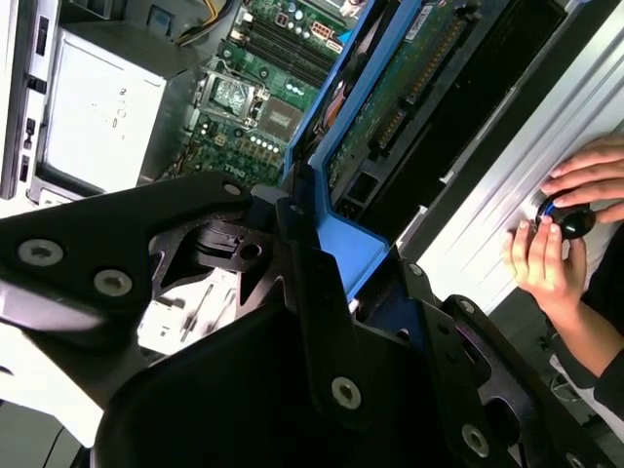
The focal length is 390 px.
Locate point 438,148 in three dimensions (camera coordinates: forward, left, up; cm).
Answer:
(12.0, -4.0, 2.6)

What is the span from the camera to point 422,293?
118 millimetres

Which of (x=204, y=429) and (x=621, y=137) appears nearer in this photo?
(x=204, y=429)

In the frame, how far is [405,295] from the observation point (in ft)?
0.377

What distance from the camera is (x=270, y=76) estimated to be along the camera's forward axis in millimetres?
425

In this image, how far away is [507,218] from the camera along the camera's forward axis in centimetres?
53.2

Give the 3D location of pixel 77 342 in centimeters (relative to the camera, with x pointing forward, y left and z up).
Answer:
(6.5, 4.0, -1.9)

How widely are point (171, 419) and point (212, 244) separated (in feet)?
0.178

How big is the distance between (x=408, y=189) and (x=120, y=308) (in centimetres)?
9.4

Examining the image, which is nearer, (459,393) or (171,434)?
(171,434)

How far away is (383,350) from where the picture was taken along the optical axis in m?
0.088

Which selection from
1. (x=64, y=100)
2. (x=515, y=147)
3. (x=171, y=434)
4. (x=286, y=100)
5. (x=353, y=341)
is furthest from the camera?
(x=515, y=147)

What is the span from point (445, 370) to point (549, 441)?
0.094ft

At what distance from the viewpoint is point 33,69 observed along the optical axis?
0.927ft

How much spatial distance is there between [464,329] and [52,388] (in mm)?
104

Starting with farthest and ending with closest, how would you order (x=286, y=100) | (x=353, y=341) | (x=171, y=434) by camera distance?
1. (x=286, y=100)
2. (x=353, y=341)
3. (x=171, y=434)

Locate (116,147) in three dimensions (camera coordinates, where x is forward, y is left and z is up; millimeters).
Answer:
(322, 163, 71)

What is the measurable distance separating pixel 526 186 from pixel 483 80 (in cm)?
46.4

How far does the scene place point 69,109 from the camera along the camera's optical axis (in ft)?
1.004

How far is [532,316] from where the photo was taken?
1.671 m

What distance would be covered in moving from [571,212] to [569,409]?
1.812 m

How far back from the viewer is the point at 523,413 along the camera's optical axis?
3.70 inches

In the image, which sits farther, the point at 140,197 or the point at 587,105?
the point at 587,105
